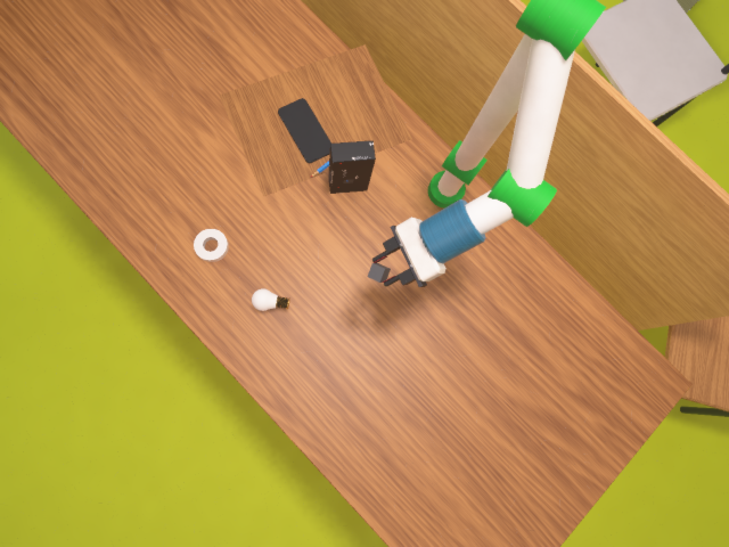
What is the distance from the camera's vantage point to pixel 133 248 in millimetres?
1082

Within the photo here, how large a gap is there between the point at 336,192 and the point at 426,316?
0.342m

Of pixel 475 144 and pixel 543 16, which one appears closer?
pixel 543 16

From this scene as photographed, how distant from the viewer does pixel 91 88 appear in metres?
1.149

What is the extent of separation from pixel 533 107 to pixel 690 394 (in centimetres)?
140.7

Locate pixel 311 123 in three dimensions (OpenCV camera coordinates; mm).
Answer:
(-122, -346, 1171)

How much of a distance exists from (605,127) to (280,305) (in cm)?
82.7

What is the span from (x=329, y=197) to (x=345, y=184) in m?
0.064

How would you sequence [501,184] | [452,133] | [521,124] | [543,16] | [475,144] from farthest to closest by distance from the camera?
1. [452,133]
2. [475,144]
3. [501,184]
4. [521,124]
5. [543,16]

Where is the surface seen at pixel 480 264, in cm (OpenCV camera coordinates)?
(26.2, -1.9, 114.6)

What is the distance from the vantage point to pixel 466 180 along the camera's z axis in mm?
1008

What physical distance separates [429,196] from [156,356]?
50.42 inches

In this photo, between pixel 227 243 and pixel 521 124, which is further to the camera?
pixel 227 243

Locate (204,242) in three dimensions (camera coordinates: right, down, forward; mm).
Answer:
(-343, -67, 1087)

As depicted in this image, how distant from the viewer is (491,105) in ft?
2.424

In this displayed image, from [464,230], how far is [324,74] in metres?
0.713

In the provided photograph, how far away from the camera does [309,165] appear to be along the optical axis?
115.8 cm

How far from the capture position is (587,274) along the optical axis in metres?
1.622

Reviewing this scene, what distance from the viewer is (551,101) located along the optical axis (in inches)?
22.87

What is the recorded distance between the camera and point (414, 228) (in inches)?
28.47

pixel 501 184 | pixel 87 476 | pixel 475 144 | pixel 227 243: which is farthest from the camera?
pixel 87 476

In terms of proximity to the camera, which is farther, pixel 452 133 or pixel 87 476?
pixel 87 476

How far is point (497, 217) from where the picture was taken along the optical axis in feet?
2.213
